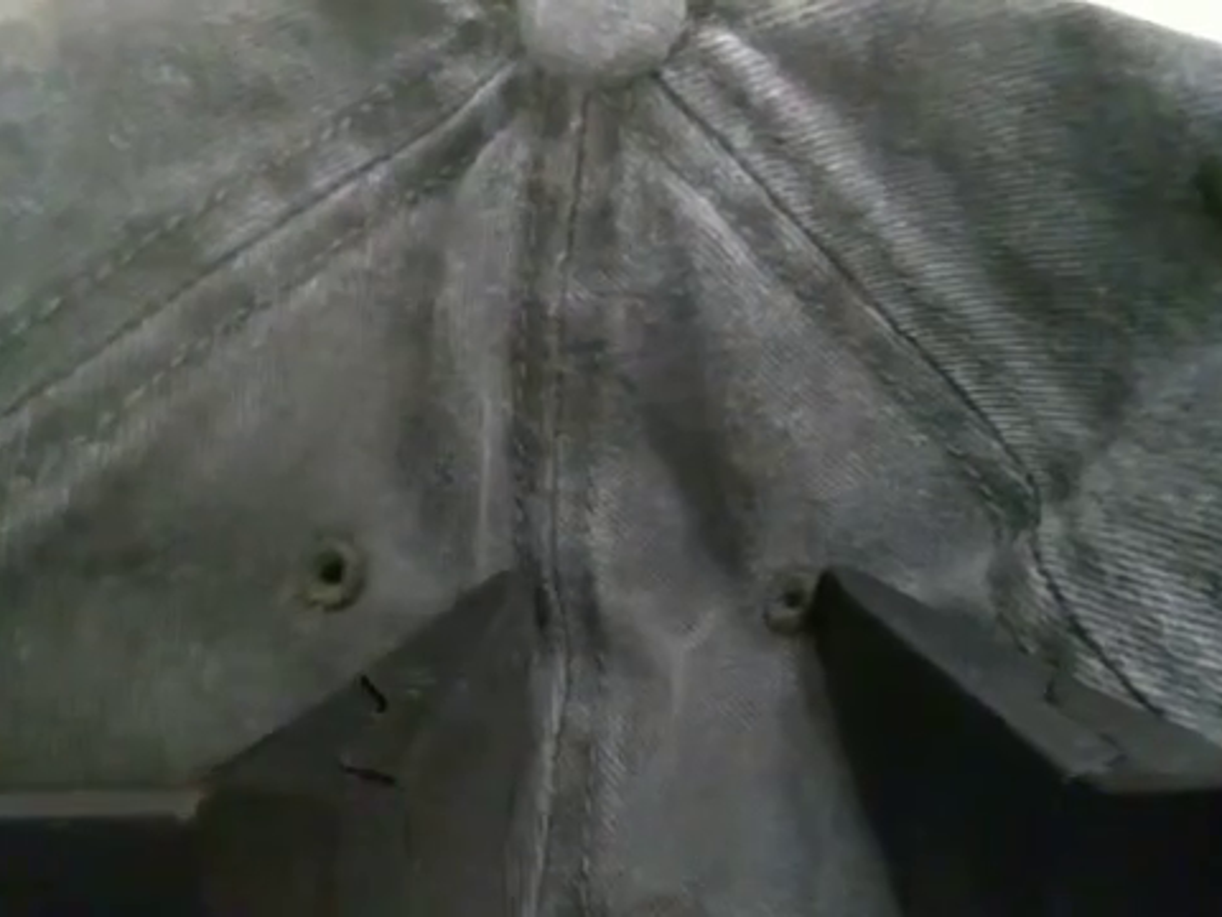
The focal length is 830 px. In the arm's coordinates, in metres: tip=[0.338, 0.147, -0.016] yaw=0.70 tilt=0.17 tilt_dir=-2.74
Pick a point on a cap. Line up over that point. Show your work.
Cap: pixel (334, 304)
Going straight down, the gripper lands at: (694, 598)
Gap right in the image ≈ -0.049 m
Gap up in the image ≈ 0.038 m
Image right, in the arm's axes = (cos(yaw), sin(yaw)) = (cos(0.70), sin(0.70)) = (0.765, 0.644)
Image up, in the arm's axes = (-sin(yaw), cos(yaw)) = (-0.644, 0.765)
Move = gap right · image right + gap up · image up = -0.049 · (0.765, 0.644) + 0.038 · (-0.644, 0.765) = (-0.062, -0.002) m
Goal = tip + move = (0.338, 0.147) + (-0.062, -0.002) = (0.276, 0.145) m
Distance to move = √((-0.062)² + (-0.002)²) = 0.062 m
Already lined up (within 0.02 m)? 0.062 ≥ 0.02, so no
